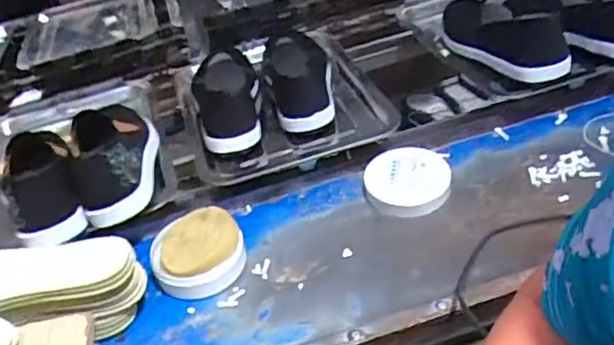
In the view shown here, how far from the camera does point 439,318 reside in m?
0.58

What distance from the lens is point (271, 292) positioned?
639 mm

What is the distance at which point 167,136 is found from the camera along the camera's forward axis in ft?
3.46

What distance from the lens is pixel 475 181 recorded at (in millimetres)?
723

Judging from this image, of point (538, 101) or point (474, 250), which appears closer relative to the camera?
point (474, 250)

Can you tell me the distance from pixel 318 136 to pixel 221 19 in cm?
65.8

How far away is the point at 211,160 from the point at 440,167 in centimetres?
30.5

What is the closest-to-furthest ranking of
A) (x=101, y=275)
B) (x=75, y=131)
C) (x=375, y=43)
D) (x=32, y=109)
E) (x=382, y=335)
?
(x=382, y=335)
(x=101, y=275)
(x=75, y=131)
(x=32, y=109)
(x=375, y=43)

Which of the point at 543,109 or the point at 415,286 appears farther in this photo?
the point at 543,109

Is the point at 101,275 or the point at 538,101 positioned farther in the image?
the point at 538,101

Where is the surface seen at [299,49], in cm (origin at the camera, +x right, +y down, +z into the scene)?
(-1.1, -19.0, 89.9)

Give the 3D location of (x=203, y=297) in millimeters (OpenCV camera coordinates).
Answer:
(-114, 138, 641)

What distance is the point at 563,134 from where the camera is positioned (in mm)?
759

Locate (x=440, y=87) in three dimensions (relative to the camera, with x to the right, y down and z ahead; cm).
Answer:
(40.9, -26.0, 177.9)

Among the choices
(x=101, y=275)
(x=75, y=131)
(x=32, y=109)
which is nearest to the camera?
(x=101, y=275)

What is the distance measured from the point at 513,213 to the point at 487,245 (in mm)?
63

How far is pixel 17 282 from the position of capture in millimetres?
628

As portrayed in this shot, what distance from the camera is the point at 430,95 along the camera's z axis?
1778 millimetres

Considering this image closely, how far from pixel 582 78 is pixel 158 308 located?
60.0 cm

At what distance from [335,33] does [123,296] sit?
66.1 cm

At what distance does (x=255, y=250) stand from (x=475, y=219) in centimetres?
26.0

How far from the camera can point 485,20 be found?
2.626ft

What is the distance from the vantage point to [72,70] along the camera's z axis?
1234 millimetres
